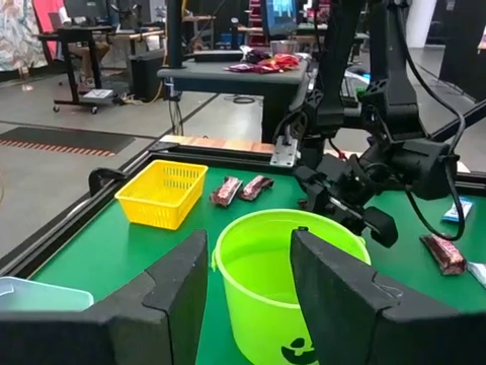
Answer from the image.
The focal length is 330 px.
The approach-axis offset between the TCP and the lime-green bucket at (250, 260) is 24 centimetres.
